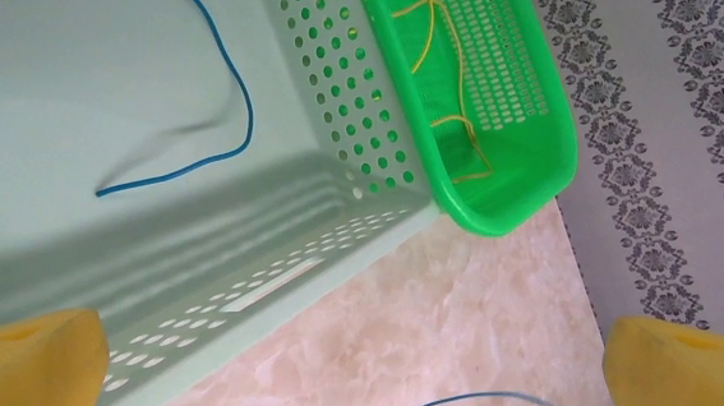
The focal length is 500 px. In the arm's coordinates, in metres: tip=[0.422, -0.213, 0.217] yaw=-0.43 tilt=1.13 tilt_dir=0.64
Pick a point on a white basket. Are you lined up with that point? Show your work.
White basket: at (83, 58)
Going straight down, the gripper lands at: (35, 368)
Gap right in the image: about -0.018 m (measured in the arm's xy plane; from this camera angle, the point appears right of the landing spot)
Gap up in the image: about 0.154 m
Image right, in the arm's axes = (cos(yaw), sin(yaw)) = (cos(-0.43), sin(-0.43)) = (0.909, -0.417)
Image up, in the arm's axes = (-sin(yaw), cos(yaw)) = (0.417, 0.909)
Move = gap right * image right + gap up * image up = -0.018 * (0.909, -0.417) + 0.154 * (0.417, 0.909) = (0.048, 0.147) m
Target = tip + move = (0.422, -0.213) + (0.048, 0.147) = (0.470, -0.066) m
Length of the move = sqrt(0.048^2 + 0.147^2) = 0.155 m
Lined up (within 0.02 m)? 0.155 >= 0.02, so no
